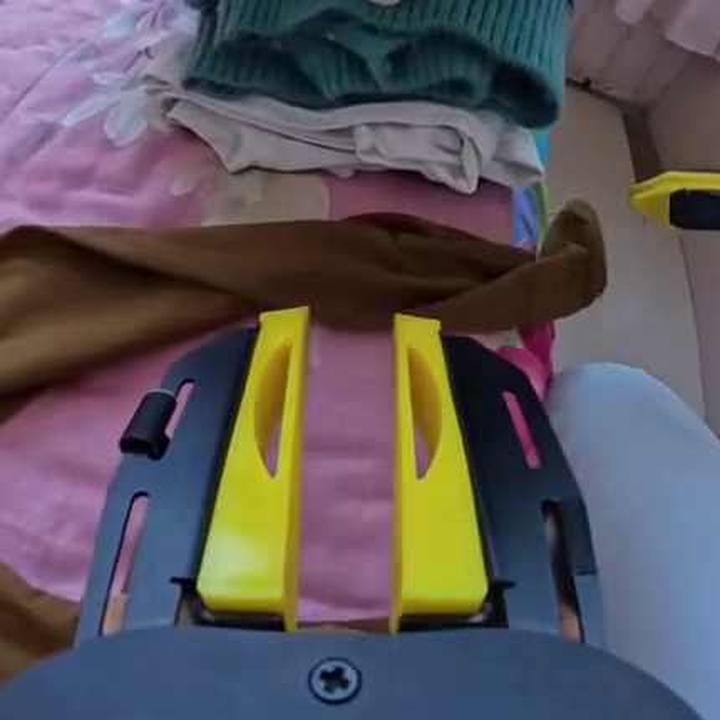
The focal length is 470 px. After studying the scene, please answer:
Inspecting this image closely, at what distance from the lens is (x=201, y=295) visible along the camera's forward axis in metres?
0.26

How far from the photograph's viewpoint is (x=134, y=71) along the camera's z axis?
1.055 ft

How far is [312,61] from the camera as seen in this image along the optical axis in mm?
253

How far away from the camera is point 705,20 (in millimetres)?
1036

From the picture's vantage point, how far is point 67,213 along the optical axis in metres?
0.27

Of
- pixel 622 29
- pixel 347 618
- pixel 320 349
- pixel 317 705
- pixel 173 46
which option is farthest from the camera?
pixel 622 29

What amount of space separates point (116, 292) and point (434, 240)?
0.657 ft

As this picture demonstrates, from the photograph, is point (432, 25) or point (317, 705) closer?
point (317, 705)

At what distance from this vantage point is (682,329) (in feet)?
4.67

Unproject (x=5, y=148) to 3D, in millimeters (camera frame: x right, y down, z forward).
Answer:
(-275, -157, 279)

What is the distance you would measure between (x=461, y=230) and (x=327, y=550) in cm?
21.6

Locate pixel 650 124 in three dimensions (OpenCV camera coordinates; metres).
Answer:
(1.225, -0.950, 1.595)

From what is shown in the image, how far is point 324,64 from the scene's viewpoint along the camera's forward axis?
0.25 metres

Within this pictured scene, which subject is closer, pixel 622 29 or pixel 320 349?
pixel 320 349

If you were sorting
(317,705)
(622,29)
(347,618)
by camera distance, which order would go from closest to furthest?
(317,705), (347,618), (622,29)

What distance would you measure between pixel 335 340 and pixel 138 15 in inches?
15.22

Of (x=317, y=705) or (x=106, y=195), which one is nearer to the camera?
(x=317, y=705)

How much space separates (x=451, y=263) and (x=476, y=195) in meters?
0.07

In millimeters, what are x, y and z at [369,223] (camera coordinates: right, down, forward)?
(6, -87, 295)

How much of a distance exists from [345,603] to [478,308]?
0.18 metres

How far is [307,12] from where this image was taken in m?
0.23

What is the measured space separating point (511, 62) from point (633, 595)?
320mm

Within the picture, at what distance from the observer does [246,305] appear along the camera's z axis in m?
0.26
